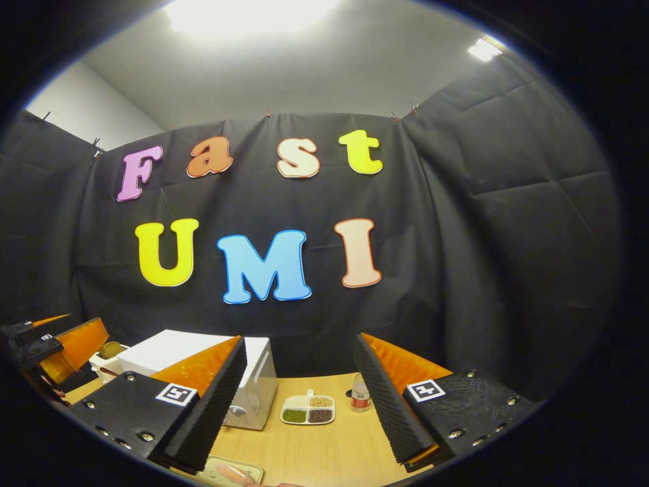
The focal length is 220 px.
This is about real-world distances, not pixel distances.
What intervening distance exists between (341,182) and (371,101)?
5.744ft

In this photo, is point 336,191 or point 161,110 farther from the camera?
point 161,110

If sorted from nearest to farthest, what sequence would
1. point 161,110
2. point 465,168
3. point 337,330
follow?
point 465,168 < point 337,330 < point 161,110

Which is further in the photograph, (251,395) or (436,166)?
(436,166)

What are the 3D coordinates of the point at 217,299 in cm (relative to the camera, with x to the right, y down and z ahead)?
(-40.2, 24.2, 72.1)

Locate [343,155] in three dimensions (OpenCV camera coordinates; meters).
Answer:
(0.090, -0.430, 0.868)

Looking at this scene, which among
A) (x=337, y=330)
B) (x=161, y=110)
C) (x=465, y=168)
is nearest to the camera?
(x=465, y=168)

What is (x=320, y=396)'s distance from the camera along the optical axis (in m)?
0.531

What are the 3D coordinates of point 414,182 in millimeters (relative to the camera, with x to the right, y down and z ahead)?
(395, -296, 840)

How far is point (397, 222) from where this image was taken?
844mm

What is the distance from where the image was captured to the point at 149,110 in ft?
4.189

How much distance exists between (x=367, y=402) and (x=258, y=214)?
80.6cm

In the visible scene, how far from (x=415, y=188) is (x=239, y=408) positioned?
1.021 meters

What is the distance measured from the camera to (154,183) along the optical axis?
709 millimetres

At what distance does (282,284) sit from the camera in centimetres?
76.7

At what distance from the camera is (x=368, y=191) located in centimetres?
85.6

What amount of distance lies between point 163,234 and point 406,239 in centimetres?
99.0

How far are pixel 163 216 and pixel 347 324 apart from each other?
0.902m

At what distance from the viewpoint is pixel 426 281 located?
77.7 cm

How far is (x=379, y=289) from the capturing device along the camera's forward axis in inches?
31.70

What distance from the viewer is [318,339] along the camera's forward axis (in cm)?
75.7

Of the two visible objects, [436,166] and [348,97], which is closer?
[436,166]

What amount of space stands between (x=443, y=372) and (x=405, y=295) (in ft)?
2.521
